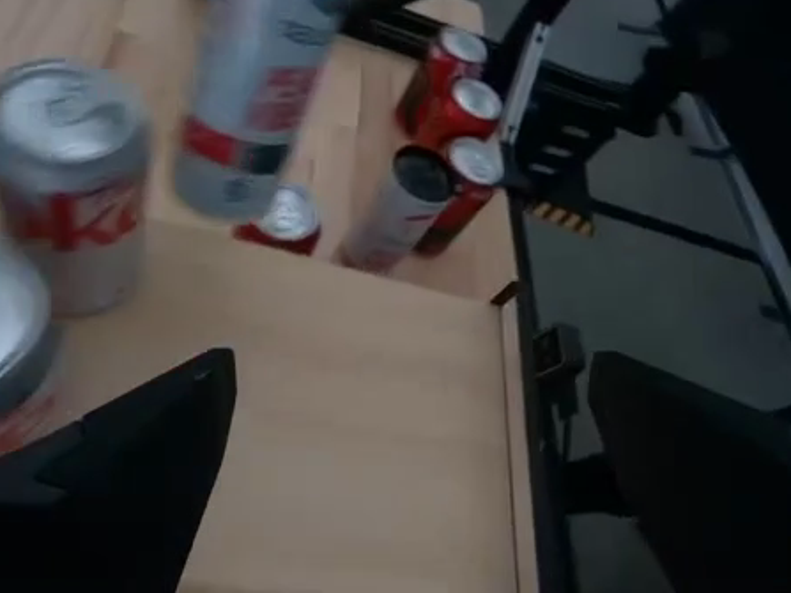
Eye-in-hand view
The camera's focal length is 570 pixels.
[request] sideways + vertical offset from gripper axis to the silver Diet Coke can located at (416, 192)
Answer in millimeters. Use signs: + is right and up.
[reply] (27, -31)
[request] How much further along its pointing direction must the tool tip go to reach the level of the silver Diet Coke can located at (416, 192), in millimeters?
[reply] 334
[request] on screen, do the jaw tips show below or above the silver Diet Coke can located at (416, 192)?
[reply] below
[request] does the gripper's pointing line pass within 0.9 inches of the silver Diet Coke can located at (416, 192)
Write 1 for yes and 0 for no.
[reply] 0
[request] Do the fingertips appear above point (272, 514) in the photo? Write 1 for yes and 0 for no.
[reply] 1
